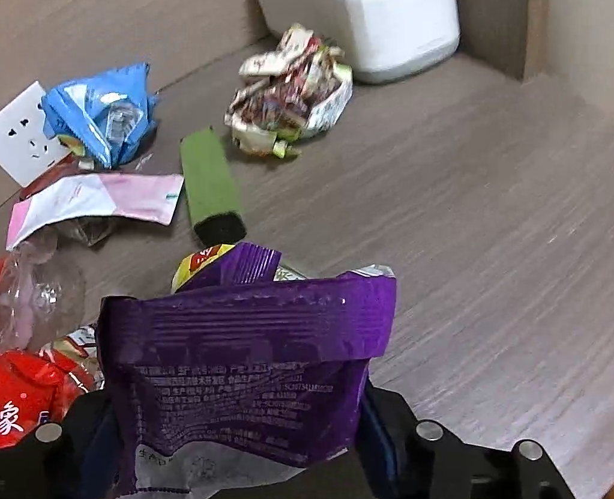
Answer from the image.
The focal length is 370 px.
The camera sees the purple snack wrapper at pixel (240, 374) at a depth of eight centimetres.
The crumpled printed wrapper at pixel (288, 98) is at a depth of nineteen centimetres.
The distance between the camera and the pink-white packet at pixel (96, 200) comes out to nineteen centimetres.
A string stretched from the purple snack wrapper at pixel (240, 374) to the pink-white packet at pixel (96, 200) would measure sixteen centimetres.
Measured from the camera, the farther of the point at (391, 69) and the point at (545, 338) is the point at (391, 69).
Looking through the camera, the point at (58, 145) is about twenty-nine centimetres away.
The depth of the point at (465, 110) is twenty-two centimetres.
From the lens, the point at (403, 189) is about nineteen centimetres away.
